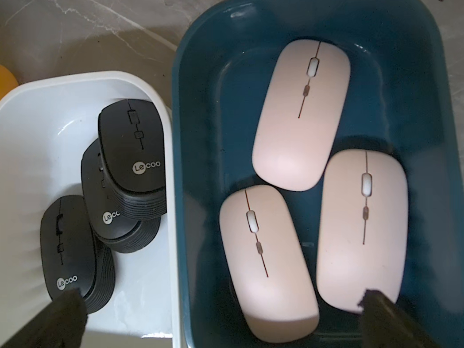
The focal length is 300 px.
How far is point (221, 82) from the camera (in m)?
0.261
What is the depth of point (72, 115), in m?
0.287
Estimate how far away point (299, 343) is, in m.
0.227
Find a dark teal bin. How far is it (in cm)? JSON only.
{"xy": [361, 13], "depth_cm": 20.6}
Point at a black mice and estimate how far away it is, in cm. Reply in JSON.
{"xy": [77, 259], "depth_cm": 25.2}
